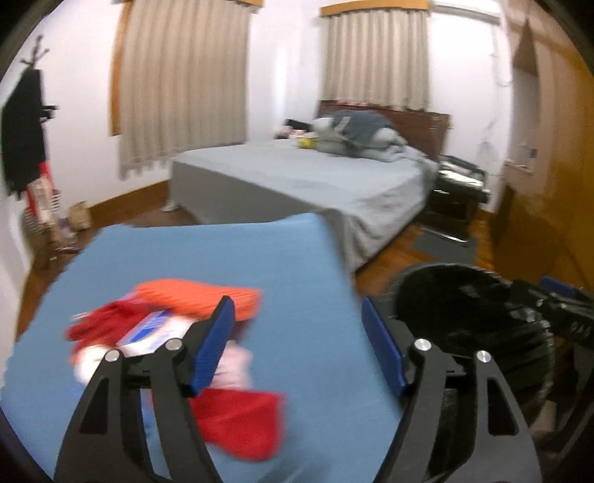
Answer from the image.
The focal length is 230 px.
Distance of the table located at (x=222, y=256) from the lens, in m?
0.401 m

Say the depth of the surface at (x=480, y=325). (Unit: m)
0.321 m

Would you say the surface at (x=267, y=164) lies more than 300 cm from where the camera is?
no

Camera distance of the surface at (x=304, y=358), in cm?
23.6 cm

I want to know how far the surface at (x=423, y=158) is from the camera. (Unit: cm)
202.3 cm

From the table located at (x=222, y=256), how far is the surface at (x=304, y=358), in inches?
9.6 in

